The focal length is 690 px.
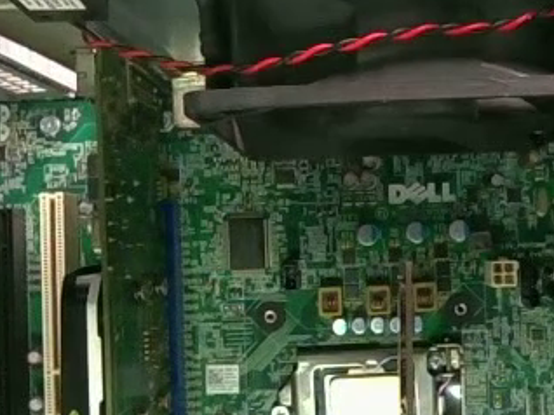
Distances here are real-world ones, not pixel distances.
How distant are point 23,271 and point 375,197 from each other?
0.14 meters

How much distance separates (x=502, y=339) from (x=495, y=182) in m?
0.06

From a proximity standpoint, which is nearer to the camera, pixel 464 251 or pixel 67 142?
pixel 464 251

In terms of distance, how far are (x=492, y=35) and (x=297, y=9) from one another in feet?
0.12

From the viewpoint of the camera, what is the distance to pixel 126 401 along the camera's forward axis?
21.9 centimetres

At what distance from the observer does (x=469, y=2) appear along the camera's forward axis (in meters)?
0.13

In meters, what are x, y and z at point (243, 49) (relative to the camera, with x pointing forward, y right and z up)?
(0.136, -0.006, 0.031)

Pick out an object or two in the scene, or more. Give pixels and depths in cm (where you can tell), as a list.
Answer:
- upright expansion card (128, 318): 22.3 cm
- ram (408, 351)

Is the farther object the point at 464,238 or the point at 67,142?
the point at 67,142

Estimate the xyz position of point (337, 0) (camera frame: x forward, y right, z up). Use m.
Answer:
(0.131, 0.012, 0.039)

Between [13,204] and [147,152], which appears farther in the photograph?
[13,204]

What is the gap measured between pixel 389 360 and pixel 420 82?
158 millimetres

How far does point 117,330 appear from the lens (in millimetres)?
215

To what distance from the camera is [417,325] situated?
0.850 feet

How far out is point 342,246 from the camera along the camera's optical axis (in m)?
0.27

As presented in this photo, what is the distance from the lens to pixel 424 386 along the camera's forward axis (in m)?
0.26

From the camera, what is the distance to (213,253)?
0.28m

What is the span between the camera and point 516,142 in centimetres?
20.7
